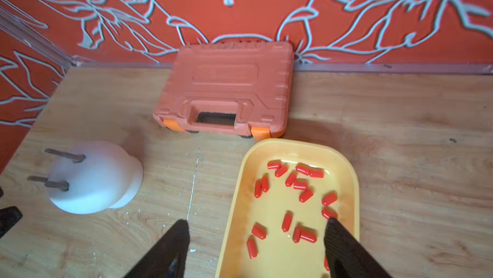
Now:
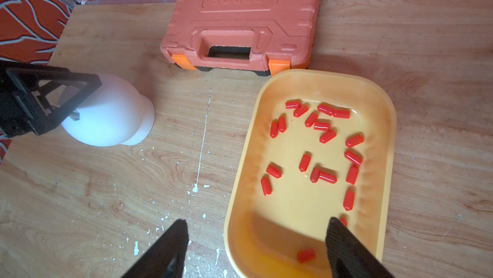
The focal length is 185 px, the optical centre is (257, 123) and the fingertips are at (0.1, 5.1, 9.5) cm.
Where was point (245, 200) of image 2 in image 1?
[232, 264]
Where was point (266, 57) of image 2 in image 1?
[249, 125]
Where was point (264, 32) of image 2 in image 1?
[247, 103]
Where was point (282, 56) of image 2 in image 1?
[262, 125]
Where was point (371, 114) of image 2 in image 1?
[340, 175]
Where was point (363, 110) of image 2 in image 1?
[334, 170]
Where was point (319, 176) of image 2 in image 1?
[300, 236]
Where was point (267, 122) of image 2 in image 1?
[252, 182]
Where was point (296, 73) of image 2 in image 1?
[274, 141]
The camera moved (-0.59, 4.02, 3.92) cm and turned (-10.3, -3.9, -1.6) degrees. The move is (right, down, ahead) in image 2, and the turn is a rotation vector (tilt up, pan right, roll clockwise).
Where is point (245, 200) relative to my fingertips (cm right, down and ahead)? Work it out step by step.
Same point in image 1: (232, 264)
Lens distortion: small, but non-square pixels can throw off triangulation
Depth by eye ≈ 26.5 cm
Right of the camera ≈ -1.6 cm
Down from the camera ≈ 10.3 cm
From the fingertips = (right, down, depth) - fingertips = (-1.6, 10.3, 26.5) - (0.1, 5.1, 9.5) = (-1.7, 5.2, 17.0) cm
Would the fingertips close on that exact spot? no
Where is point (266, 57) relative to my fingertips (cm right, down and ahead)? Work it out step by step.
Same point in image 1: (249, 125)
Lens distortion: small, but non-square pixels can throw off triangulation
Depth by eye ≈ 28.6 cm
Right of the camera ≈ 1.5 cm
Down from the camera ≈ -9.5 cm
From the fingertips = (right, down, depth) - fingertips = (1.5, -9.5, 28.6) - (0.1, 5.1, 9.5) = (1.4, -14.6, 19.1) cm
Would the fingertips close on that exact spot? no
